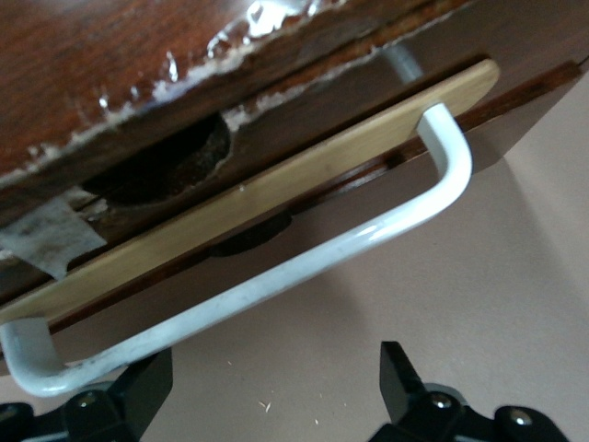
<question>Right or left: which way to slide the gripper toward the white U-shaped handle at (35,366)? Answer in a sentence.</question>
<answer>From the hand's current position, the white U-shaped handle at (35,366) is to the left.</answer>
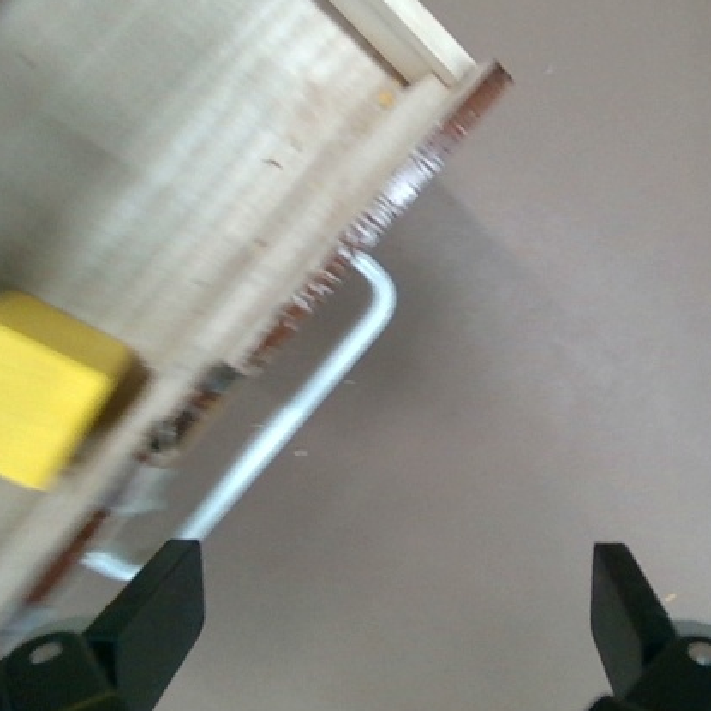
<question>Right or left: which way to slide the gripper toward the block at (12,388)? Answer in a sentence.</question>
<answer>From the hand's current position, the block at (12,388) is to the left.</answer>
